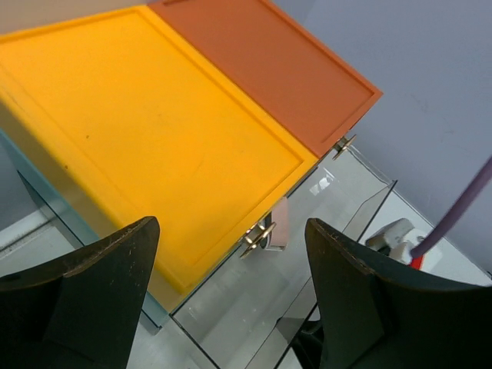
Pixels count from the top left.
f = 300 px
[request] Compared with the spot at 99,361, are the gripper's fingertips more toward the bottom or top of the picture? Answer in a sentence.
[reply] The gripper's fingertips are closer to the top edge than the spot at 99,361.
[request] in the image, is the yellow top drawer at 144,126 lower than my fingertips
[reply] No.
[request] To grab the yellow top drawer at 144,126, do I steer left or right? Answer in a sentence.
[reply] To reach the yellow top drawer at 144,126, the hand has to go left.
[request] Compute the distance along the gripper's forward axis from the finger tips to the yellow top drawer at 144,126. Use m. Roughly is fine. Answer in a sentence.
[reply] The along-axis distance from the fingertips to the yellow top drawer at 144,126 works out to 0.10 m.
